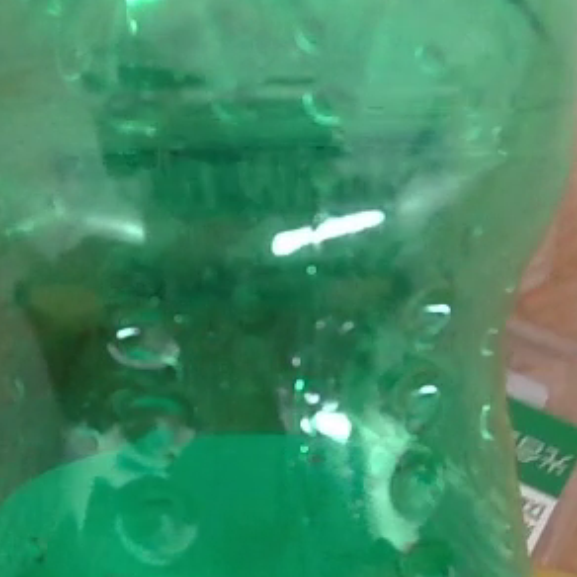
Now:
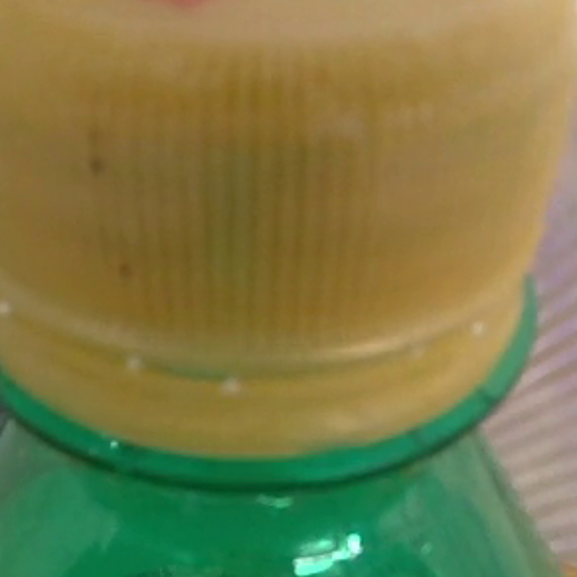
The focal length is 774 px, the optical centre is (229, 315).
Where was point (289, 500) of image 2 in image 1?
moved
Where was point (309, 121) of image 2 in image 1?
out of view
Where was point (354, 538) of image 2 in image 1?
moved
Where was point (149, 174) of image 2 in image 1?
out of view
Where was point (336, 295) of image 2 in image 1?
out of view
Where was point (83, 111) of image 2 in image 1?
out of view
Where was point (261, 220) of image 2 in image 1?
out of view
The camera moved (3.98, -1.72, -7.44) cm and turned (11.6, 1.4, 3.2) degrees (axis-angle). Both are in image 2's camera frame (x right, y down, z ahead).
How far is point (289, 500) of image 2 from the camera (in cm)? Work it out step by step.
Match in image 1: it moved, so can't triangulate
Estimated depth ≈ 6.3 cm
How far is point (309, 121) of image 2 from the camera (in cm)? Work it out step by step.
Match in image 1: out of view, so can't triangulate
Estimated depth ≈ 5.7 cm
